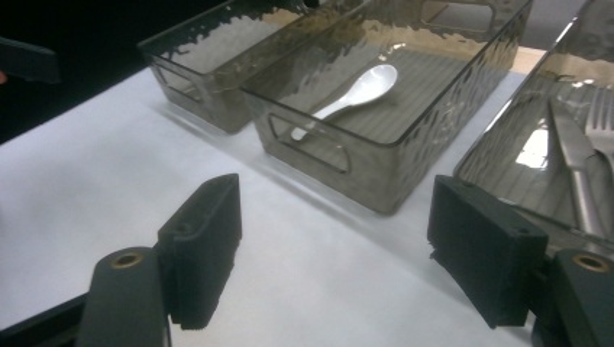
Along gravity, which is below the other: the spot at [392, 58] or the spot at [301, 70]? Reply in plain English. It's the spot at [392, 58].
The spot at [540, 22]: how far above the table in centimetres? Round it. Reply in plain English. Its height is 2 centimetres.
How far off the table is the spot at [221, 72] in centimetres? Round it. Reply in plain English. Its height is 7 centimetres.
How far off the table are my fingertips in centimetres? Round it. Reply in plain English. The drop is 12 centimetres.
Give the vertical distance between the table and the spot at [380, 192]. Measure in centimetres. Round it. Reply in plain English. Its height is 3 centimetres.
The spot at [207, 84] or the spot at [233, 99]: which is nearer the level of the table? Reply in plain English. The spot at [233, 99] is lower.
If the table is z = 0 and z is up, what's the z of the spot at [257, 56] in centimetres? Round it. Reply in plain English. It's 6 centimetres up.
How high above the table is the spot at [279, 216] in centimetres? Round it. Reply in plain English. It's 0 centimetres up.
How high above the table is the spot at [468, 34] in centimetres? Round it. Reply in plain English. It's 2 centimetres up.
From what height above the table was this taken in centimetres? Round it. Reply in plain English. It's 21 centimetres up.
